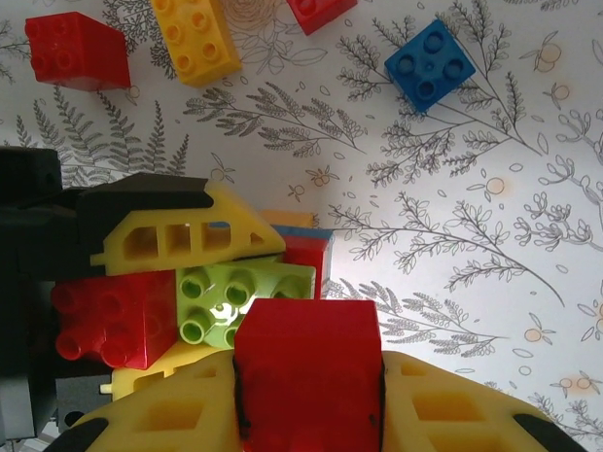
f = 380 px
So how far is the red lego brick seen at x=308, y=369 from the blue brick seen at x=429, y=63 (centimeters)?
They're about 16.2 centimeters apart.

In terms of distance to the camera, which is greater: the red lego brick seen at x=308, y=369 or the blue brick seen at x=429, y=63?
The blue brick, by depth.

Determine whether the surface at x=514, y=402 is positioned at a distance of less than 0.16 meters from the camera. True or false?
True.

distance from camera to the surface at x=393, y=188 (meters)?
Its depth is about 0.215 meters.

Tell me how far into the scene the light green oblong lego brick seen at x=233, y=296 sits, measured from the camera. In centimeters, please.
I'd say 12.9 centimeters.

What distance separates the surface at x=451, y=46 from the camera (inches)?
The depth is 7.1 inches.

